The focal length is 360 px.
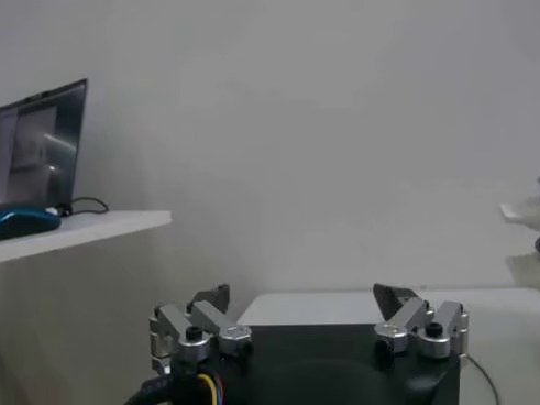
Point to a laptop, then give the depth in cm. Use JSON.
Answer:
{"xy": [37, 149], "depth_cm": 74.2}

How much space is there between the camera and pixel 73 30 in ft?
2.692

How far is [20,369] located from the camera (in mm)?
960

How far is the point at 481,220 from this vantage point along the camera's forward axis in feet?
2.111

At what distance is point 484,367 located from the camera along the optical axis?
1.358 feet

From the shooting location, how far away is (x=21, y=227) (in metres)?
0.398

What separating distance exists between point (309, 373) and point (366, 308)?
521 millimetres

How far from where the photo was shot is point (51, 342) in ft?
3.026

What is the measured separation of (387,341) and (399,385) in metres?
0.027

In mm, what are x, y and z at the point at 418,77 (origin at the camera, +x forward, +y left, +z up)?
(643, -266, 223)

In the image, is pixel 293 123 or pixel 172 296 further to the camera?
pixel 172 296

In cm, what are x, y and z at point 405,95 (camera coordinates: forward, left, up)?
(65.3, -24.6, 19.4)

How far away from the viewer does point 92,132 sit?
832 mm

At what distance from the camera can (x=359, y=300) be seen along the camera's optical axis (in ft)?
2.177

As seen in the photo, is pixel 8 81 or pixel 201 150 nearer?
pixel 201 150

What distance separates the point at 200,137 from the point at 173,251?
25.9 centimetres

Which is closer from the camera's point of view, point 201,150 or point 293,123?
point 293,123

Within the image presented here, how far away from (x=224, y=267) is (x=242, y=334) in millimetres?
640
